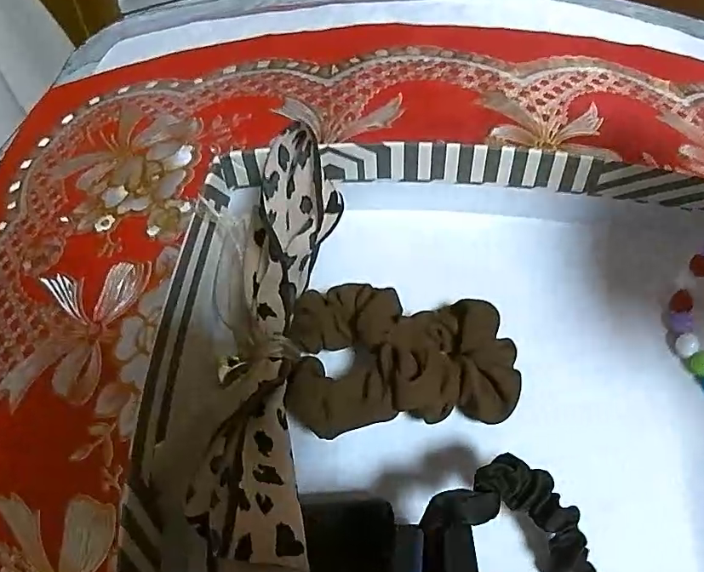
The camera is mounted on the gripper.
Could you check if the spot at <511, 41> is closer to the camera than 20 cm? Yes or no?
No.

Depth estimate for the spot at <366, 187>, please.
20.9 cm.

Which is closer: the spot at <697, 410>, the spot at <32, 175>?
The spot at <697, 410>.

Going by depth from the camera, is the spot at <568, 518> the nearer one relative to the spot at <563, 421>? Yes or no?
Yes.

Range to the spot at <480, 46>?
30.6 cm.

